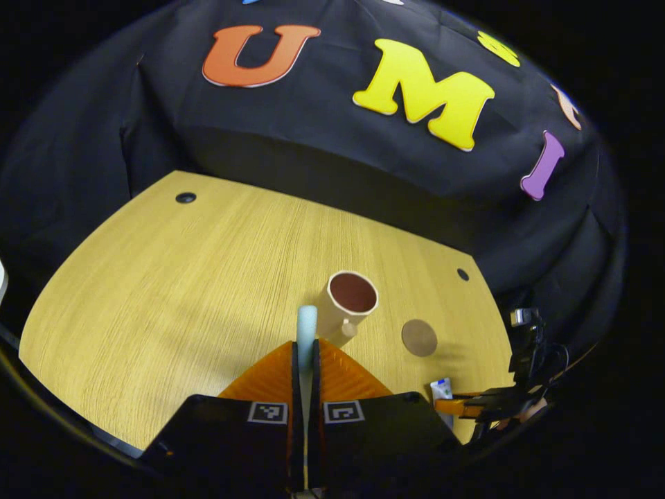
Question: What distance separates the toothbrush seen at x=306, y=326 from the camera? Reply in plain English.
Answer: Somewhere near 13.5 cm.

Question: Between the surface at x=236, y=104 and the worktop seen at x=176, y=292, what's closest to the camera? Reply in plain English.
Answer: The worktop seen at x=176, y=292, by the look of it.

Question: What's the range from the camera to the surface at x=174, y=371? Reply in plain English.
Answer: The camera is 21.6 cm from the surface at x=174, y=371.

Question: Please compare the surface at x=469, y=127 and the surface at x=140, y=326 and say which is nearer to the camera. Reply in plain English.
Answer: the surface at x=140, y=326

Question: Quick one: the surface at x=293, y=263 or the surface at x=396, y=271, which is farther out from the camera? Reply in plain English.
Answer: That would be the surface at x=396, y=271.

Question: Quick one: depth of the surface at x=188, y=274? Reply in plain English.
Answer: About 35.9 cm.

